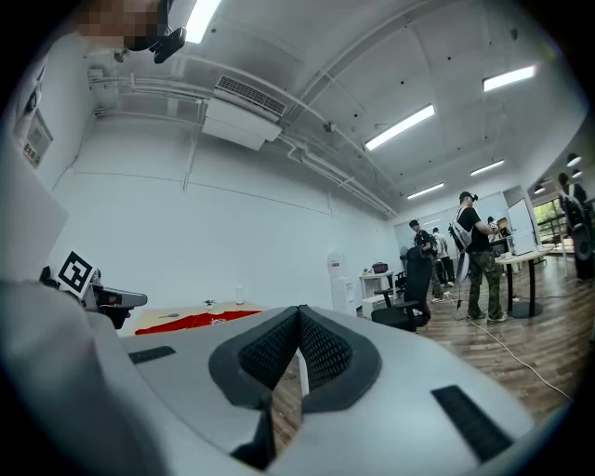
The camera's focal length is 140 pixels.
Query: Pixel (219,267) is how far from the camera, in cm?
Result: About 143.1 cm.
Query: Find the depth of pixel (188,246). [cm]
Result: It's roughly 126.6 cm from the lens.
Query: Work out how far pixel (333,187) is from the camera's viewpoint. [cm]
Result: Somewhere near 333.5 cm.
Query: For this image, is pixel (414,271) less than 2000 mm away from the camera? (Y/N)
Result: Y
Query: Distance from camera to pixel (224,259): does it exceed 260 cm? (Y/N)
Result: N
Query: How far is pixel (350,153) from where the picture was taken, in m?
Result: Approximately 3.163 m.
